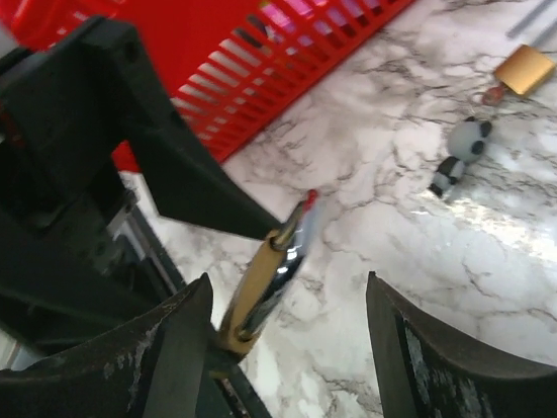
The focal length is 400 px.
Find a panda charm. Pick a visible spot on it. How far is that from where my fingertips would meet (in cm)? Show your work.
Where the fingertips would meet: pixel (288, 287), depth ≈ 14.9 cm
Panda charm: pixel (467, 139), depth ≈ 25.9 cm
Ahead = object depth - fingertip depth = 25.9 - 14.9 = 11.0 cm
Right of the fingertips ≈ 11.3 cm
Down from the fingertips ≈ -8.2 cm
Straight-line distance = sqrt(ahead^2 + right^2 + down^2) = sqrt(11.0^2 + 11.3^2 + (-8.2)^2) = 17.8 cm
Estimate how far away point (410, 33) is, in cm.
34.1
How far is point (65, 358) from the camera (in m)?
0.08
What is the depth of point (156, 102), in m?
0.17
